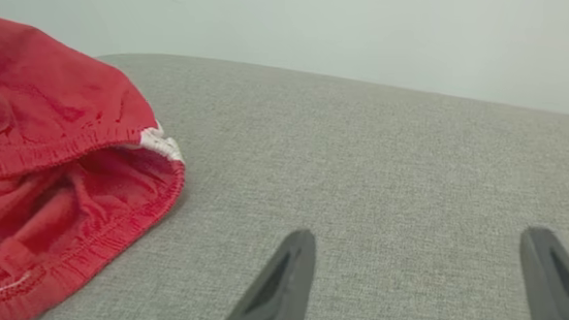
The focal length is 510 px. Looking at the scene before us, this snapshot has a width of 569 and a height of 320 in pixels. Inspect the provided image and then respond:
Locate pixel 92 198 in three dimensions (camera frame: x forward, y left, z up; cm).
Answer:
(28.1, 9.4, -2.1)

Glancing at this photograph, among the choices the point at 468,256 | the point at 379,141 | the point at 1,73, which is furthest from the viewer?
the point at 379,141

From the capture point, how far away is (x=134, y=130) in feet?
0.917

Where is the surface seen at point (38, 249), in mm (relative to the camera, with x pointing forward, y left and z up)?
(247, 106, -40)

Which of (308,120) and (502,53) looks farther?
(502,53)

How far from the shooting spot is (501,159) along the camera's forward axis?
32.6 centimetres

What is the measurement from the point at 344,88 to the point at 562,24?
0.304 metres

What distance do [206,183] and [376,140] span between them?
0.386ft

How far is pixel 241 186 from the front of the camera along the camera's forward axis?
30.1 centimetres

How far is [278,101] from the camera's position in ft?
1.350

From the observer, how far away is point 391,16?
1.990 ft

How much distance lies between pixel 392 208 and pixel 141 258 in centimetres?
12.9

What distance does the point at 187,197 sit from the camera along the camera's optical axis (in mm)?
293

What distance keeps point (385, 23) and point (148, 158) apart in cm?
40.7

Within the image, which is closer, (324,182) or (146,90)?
(324,182)

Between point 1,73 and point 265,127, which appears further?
point 265,127

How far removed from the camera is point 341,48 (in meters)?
0.642

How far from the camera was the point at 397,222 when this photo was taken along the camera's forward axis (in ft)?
0.876

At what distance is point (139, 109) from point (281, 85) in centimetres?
17.2

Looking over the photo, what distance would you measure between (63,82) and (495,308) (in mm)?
245

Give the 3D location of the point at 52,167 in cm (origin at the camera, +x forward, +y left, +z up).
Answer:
(28.3, 11.2, -0.5)

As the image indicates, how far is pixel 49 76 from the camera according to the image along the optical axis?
29.4 centimetres

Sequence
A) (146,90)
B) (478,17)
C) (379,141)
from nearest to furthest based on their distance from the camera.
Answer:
(379,141), (146,90), (478,17)
